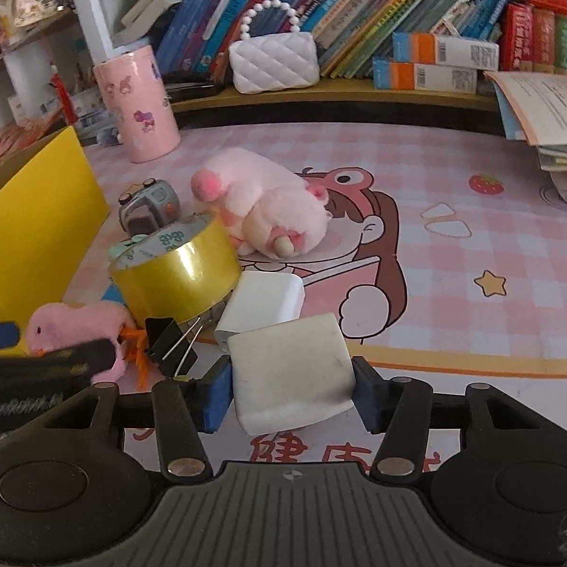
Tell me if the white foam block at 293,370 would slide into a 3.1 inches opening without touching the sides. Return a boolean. True
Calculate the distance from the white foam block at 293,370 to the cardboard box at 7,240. About 10.0 inches, straight-line.
